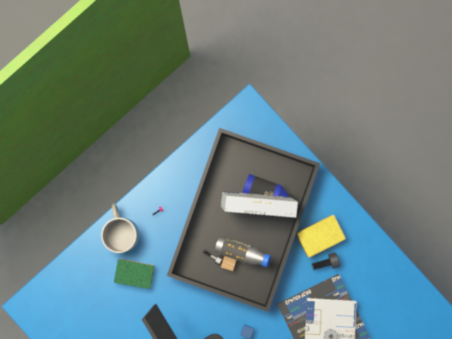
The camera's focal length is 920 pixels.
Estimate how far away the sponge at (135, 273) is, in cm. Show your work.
Real size ≈ 9.0 cm
Endpoints: (116, 270), (152, 277)
Size in the image = √((152 − 116)² + (277 − 270)²) = 37 px
Depth = focal length × real size ÷ size in the image = 920 × 9.0 ÷ 37 = 223.8 cm
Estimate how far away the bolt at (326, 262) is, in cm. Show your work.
Real size ≈ 6.4 cm
Endpoints: (313, 267), (338, 259)
Size in the image = √((338 − 313)² + (267 − 259)²) = 26 px
Depth = focal length × real size ÷ size in the image = 920 × 6.4 ÷ 26 = 226.5 cm
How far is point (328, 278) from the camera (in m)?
2.29
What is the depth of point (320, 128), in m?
3.11
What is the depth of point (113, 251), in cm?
220.0
